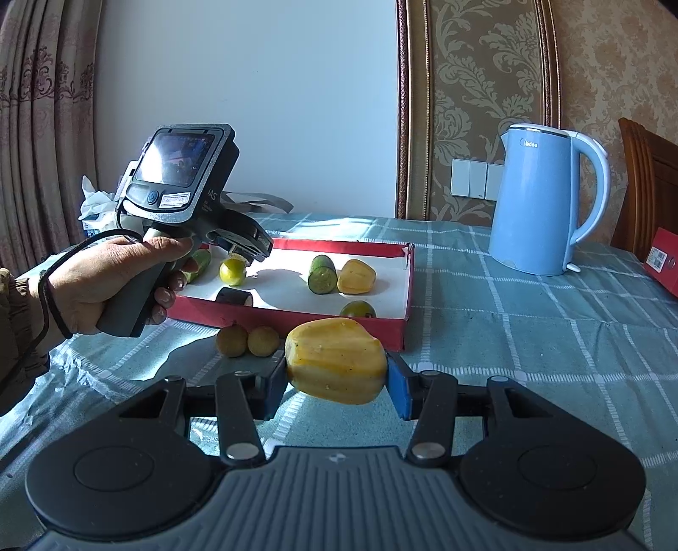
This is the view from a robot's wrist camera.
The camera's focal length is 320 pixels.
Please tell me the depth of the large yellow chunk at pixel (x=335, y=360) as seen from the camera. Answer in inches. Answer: ~4.8in.
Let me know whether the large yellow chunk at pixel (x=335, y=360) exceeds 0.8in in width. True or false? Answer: True.
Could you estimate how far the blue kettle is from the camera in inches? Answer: ~16.3in.
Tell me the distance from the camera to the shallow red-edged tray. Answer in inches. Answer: ~12.0in.
